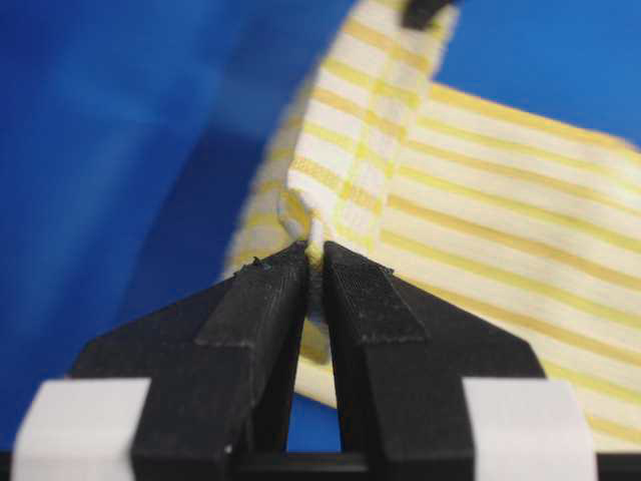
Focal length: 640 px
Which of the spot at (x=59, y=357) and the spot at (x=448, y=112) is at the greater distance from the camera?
spot at (x=448, y=112)
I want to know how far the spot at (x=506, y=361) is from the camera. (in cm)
8.3
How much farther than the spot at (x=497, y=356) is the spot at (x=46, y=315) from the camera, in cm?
13.5
